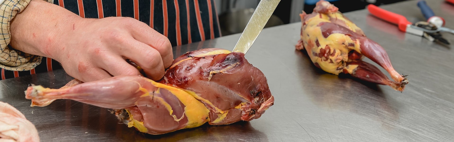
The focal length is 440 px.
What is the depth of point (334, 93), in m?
0.62
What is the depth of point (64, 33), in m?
0.50
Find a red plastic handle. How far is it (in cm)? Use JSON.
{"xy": [389, 17], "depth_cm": 90.1}
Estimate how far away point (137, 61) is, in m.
0.47
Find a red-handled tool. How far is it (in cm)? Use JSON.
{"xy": [410, 26], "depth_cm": 84.9}
